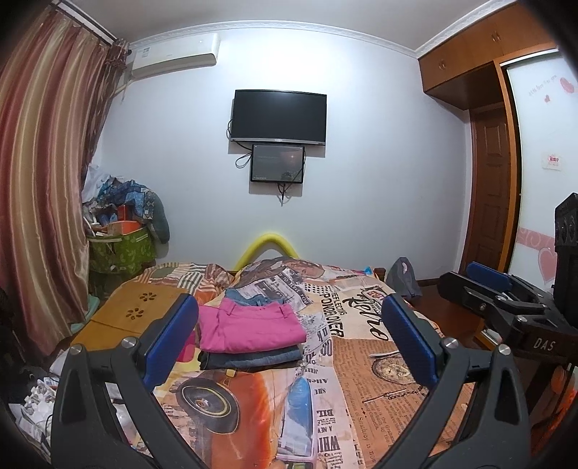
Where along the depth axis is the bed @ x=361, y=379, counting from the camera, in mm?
around 378mm
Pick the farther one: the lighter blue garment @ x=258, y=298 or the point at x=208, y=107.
the point at x=208, y=107
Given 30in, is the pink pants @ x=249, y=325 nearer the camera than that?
yes
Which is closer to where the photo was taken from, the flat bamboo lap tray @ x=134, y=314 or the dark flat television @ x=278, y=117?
the flat bamboo lap tray
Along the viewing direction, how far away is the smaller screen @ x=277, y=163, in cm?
around 157.0cm
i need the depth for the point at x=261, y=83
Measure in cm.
around 148.3cm
